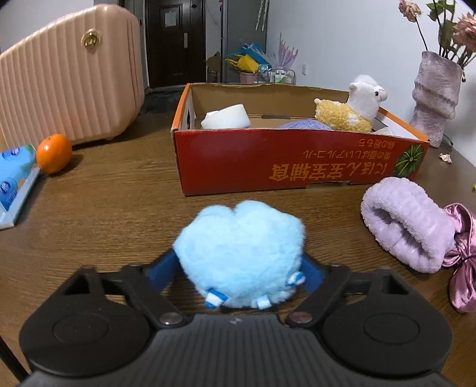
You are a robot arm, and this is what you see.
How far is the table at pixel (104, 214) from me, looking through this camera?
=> The camera is 0.194 m from the table at pixel (104, 214).
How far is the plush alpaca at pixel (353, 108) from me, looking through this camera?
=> The camera is 0.301 m from the plush alpaca at pixel (353, 108).
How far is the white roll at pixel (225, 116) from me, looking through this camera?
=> The camera is 0.251 m from the white roll at pixel (225, 116).
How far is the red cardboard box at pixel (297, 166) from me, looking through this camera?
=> The camera is 0.209 m from the red cardboard box at pixel (297, 166).
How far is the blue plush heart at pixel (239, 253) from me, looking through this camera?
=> The camera is 0.122 m from the blue plush heart at pixel (239, 253).
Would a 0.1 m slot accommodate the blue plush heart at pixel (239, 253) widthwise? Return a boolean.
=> true
